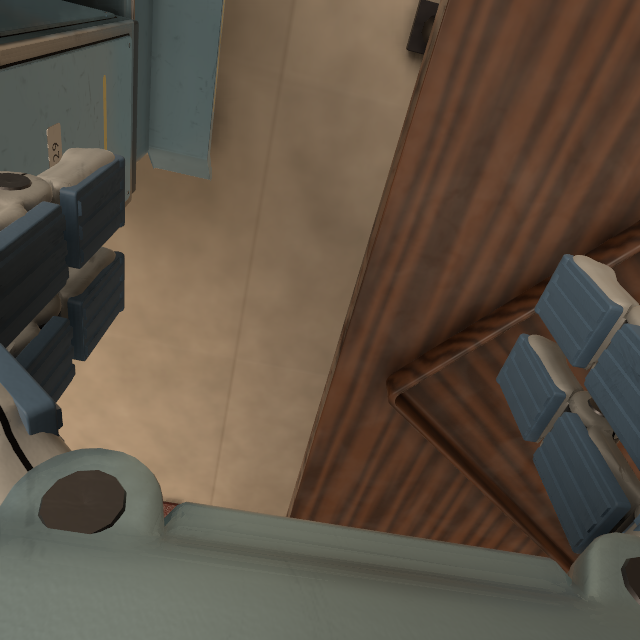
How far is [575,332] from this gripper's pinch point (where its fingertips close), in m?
0.066

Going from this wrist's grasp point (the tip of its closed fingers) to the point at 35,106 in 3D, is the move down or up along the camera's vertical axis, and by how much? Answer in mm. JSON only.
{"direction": "up", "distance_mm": 153}

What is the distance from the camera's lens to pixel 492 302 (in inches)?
22.59

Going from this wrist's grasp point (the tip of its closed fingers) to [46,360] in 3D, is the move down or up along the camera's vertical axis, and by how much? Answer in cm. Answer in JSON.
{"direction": "down", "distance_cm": 2.0}

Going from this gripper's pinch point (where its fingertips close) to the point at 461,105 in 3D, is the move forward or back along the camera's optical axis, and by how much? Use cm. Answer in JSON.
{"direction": "forward", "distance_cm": 31.3}

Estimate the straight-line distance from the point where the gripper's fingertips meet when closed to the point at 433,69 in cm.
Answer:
37.6

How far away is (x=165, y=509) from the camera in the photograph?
144.4 centimetres

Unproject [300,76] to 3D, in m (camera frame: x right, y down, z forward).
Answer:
(-0.032, -0.401, 0.834)

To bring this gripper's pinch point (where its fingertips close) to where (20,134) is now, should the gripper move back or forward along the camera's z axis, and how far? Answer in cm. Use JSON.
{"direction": "forward", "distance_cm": 23.0}

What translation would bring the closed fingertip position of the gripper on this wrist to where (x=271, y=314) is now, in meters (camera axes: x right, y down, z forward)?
(-0.109, 0.000, 0.942)

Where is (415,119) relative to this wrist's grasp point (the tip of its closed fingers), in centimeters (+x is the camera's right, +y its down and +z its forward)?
(8.4, -17.4, 32.0)

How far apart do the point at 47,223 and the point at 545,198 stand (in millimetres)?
505

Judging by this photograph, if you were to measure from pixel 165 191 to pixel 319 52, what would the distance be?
37.0cm

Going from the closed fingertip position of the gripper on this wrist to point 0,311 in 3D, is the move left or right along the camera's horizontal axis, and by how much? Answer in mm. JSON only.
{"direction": "left", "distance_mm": 58}

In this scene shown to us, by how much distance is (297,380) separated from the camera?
46.81 inches

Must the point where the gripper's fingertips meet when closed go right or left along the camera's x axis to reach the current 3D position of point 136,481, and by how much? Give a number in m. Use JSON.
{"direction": "left", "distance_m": 0.023}

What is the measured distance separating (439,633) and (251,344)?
1.103 meters

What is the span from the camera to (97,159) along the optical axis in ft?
0.395

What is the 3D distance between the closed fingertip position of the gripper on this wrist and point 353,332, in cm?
45.5

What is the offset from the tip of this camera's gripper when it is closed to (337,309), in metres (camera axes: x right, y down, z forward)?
(0.033, -0.011, 0.930)
